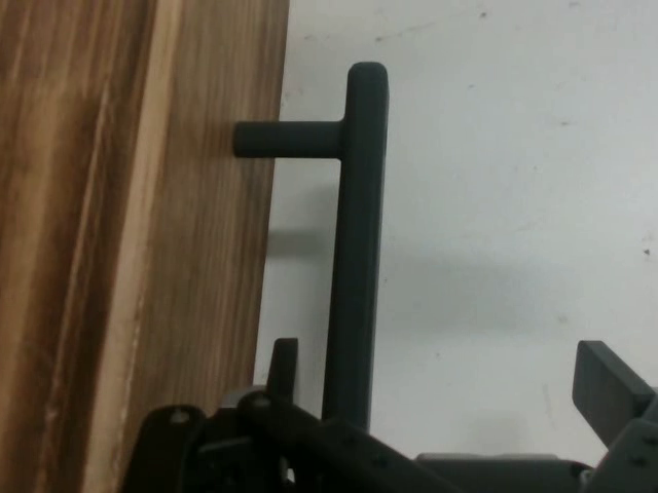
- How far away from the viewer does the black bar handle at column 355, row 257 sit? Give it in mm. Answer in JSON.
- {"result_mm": 203}
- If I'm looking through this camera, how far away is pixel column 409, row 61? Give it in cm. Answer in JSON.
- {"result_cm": 29.2}
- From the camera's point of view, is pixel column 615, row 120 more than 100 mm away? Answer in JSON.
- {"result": true}
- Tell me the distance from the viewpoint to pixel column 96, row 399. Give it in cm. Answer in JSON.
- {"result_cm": 15.2}
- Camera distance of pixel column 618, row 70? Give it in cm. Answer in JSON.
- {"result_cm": 27.2}
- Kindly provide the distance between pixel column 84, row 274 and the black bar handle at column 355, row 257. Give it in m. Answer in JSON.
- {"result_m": 0.084}
